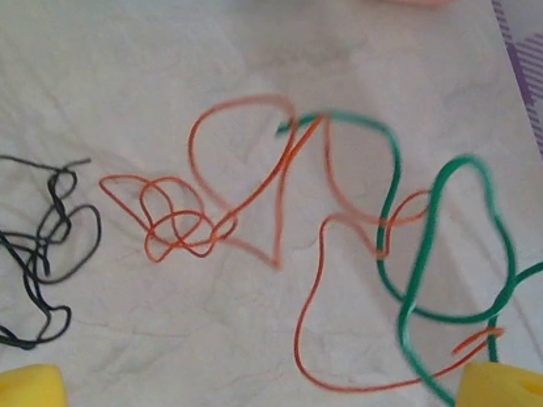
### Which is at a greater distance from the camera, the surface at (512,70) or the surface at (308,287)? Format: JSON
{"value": "surface at (512,70)"}

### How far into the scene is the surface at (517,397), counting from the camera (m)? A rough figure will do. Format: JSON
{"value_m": 0.08}

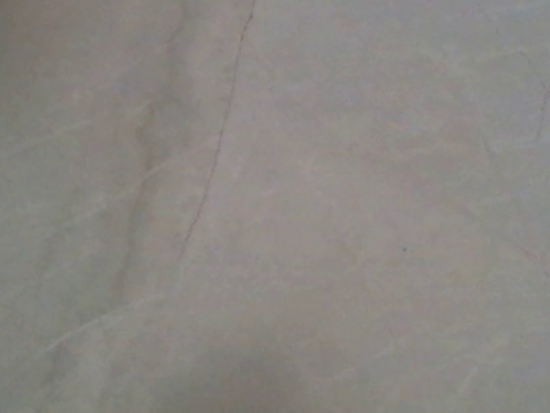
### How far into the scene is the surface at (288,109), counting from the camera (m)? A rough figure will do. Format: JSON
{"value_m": 0.14}

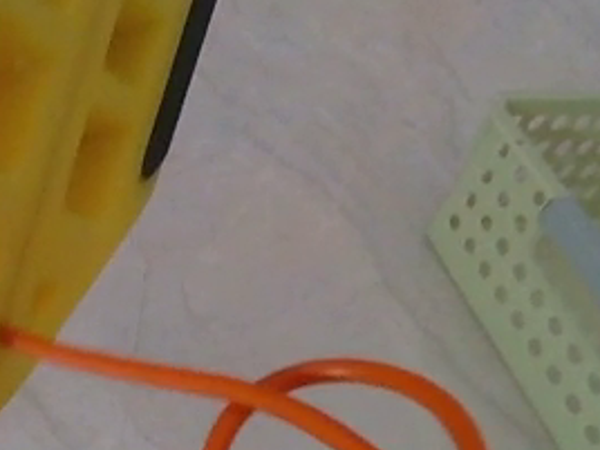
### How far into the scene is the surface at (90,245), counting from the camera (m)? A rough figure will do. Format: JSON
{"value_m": 0.08}

